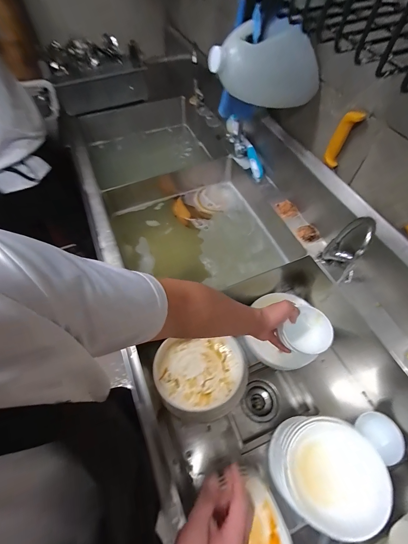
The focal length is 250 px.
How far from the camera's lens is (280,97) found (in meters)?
0.64

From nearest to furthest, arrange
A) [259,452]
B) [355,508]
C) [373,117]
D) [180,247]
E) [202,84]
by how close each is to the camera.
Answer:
[355,508] → [373,117] → [259,452] → [180,247] → [202,84]

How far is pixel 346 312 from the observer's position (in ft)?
2.70

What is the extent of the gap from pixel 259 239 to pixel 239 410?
1.888 feet

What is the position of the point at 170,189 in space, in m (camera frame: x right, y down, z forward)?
(-0.137, -0.334, 1.038)

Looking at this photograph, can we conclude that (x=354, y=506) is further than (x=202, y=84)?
No

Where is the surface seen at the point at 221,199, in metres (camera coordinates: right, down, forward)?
(0.069, -0.287, 1.010)

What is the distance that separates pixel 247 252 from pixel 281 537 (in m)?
0.72

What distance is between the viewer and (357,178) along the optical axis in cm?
61.5

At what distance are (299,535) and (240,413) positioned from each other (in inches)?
11.32

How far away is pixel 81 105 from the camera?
1.17 meters

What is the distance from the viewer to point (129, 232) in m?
0.93

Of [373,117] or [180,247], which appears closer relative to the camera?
[373,117]

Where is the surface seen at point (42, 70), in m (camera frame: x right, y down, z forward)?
(-0.742, -0.922, 1.181)

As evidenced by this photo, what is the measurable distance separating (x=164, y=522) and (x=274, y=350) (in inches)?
18.39

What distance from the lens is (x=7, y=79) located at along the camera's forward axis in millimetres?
859

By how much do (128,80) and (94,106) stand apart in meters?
0.20

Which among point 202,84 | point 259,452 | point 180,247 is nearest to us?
point 259,452

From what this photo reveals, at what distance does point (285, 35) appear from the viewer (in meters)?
0.53

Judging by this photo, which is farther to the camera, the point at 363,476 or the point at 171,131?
the point at 171,131

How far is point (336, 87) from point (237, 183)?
0.55 metres

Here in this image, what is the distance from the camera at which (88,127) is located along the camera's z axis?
4.261 ft

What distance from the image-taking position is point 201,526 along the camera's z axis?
30.8cm
